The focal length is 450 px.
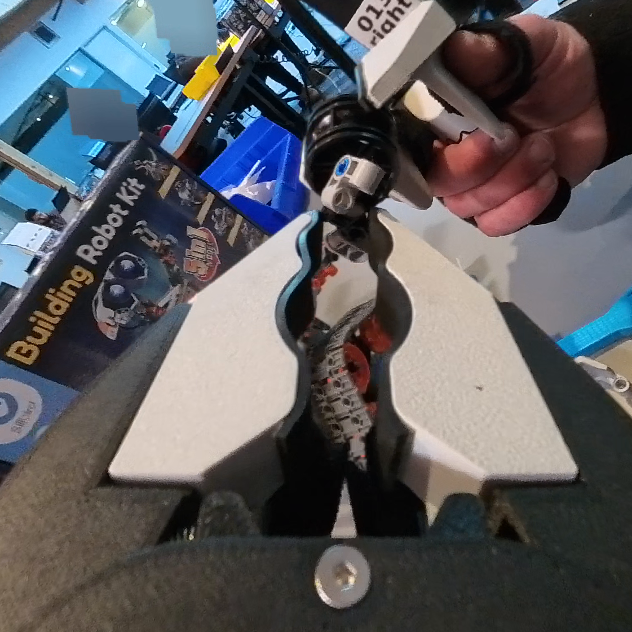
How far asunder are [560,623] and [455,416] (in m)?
0.028

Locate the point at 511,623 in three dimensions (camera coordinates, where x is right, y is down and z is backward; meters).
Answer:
(0.020, 0.030, -0.049)

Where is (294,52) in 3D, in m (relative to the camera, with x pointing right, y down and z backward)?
(-0.150, -1.911, -3.057)

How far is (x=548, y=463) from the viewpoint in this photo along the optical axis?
0.065 meters

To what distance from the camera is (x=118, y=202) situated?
439mm

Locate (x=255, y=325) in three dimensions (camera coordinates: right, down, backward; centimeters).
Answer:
(-1.1, 0.1, -9.0)

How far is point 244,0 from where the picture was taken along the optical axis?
277.7 cm

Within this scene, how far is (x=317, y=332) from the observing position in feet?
1.084

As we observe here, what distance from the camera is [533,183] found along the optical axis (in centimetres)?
21.2

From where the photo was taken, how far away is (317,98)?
327.8cm

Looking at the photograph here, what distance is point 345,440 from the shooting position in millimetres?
287

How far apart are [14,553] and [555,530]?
66 mm

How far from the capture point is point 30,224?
14.841 feet

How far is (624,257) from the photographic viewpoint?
0.248 meters

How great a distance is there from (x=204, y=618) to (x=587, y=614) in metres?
0.039
